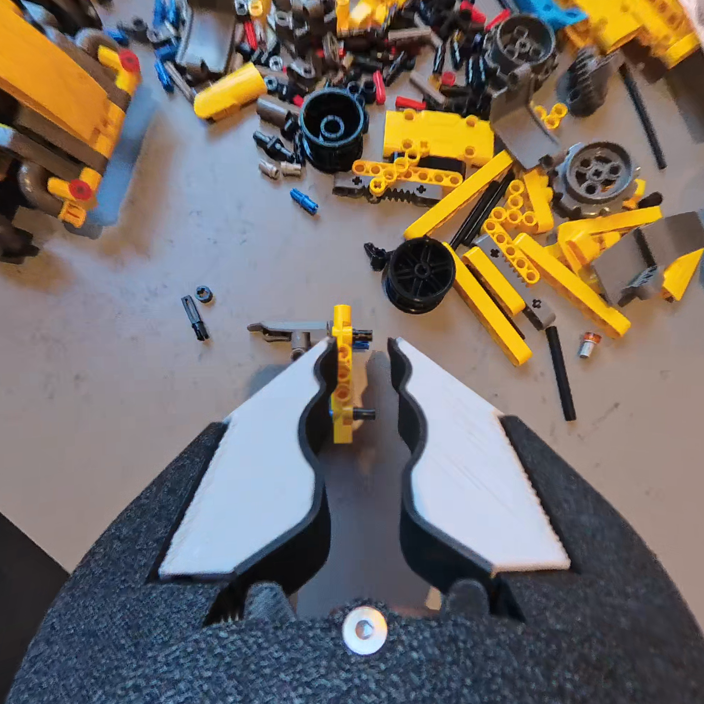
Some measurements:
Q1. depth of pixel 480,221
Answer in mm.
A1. 199 mm.

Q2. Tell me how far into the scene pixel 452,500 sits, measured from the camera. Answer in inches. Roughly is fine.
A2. 3 in.

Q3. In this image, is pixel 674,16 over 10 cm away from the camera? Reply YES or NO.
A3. YES.

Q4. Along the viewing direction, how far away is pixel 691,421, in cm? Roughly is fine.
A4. 18 cm.

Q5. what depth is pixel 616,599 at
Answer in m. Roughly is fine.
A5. 0.05 m.

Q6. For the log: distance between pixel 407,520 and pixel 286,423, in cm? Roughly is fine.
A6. 4 cm.

